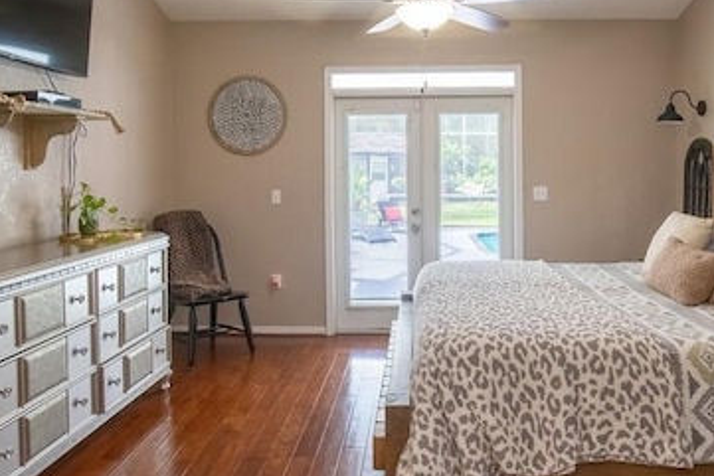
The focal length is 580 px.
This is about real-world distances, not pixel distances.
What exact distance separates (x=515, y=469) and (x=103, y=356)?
2.07m

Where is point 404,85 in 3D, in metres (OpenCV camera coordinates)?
(0.40, -1.27, 4.64)

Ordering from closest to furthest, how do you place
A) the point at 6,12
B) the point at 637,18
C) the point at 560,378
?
the point at 560,378, the point at 6,12, the point at 637,18

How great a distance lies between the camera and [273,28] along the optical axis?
4618mm

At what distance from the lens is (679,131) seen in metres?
4.33

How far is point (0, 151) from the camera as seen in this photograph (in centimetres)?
298

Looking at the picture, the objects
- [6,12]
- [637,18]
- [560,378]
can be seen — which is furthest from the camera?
[637,18]

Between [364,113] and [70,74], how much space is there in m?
2.21

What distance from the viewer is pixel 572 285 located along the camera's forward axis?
3033 mm

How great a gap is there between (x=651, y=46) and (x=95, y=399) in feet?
14.8

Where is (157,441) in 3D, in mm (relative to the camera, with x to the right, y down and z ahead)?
(-986, 1004, 3143)

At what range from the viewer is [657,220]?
4.53 meters

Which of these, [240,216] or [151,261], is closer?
[151,261]

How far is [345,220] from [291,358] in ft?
3.95

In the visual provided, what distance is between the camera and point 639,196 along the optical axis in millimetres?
4514

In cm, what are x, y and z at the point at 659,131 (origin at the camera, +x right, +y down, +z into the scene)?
(248, -87, 444)

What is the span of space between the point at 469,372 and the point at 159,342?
2.21 meters

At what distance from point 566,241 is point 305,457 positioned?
281 cm

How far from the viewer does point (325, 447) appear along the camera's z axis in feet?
9.81

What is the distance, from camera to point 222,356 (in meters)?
4.45

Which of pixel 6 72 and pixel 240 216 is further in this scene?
pixel 240 216

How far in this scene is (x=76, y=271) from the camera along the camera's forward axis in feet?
9.25

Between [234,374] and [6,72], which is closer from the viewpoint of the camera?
[6,72]
